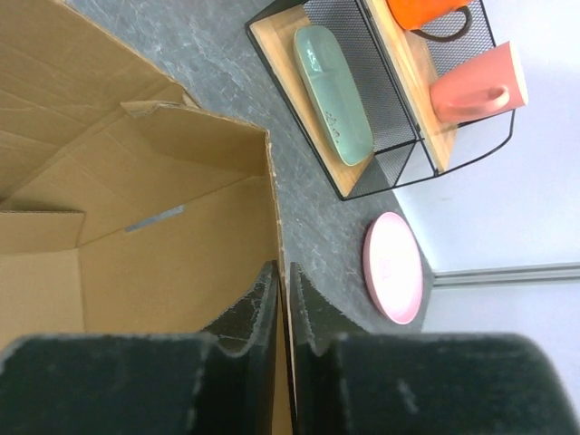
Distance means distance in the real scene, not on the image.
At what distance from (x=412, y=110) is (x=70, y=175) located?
0.388 m

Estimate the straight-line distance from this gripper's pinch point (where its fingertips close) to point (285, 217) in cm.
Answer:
32.3

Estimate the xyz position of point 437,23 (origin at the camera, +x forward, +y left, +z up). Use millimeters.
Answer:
(513, -218, 286)

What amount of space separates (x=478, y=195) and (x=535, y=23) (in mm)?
304

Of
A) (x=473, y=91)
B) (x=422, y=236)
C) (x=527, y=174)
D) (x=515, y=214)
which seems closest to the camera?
(x=473, y=91)

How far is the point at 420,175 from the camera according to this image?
2.392 ft

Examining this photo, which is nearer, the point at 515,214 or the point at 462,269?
the point at 515,214

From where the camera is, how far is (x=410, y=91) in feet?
1.431

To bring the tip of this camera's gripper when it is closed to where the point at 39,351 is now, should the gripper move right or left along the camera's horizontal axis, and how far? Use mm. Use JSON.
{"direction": "left", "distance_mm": 22}

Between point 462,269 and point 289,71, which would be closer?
point 289,71

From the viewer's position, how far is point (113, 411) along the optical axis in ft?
0.097

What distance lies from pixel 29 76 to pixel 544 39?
0.632 metres

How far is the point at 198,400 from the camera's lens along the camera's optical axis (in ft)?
0.099

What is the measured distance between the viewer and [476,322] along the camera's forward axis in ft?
2.364

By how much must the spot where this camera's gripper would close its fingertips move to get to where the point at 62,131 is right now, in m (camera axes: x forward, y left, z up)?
(0.031, 0.114, 0.065)

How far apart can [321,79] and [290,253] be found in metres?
0.278

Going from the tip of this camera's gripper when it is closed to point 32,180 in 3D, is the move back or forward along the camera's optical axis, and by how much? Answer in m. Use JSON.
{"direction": "forward", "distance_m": 0.060}

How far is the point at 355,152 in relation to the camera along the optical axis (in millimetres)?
576

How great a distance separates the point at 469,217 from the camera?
734 millimetres

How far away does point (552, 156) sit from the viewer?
59.5 cm

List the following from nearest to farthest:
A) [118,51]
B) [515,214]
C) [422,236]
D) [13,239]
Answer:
[118,51] → [13,239] → [515,214] → [422,236]

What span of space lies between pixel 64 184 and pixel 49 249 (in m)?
0.082

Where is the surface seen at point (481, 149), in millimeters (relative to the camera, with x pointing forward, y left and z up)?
(641, -352, 126)

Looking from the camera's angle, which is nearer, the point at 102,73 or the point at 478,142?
the point at 102,73

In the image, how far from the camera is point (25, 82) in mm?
149

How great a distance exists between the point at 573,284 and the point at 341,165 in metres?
0.522

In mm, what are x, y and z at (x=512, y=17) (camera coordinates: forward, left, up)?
(509, -325, 291)
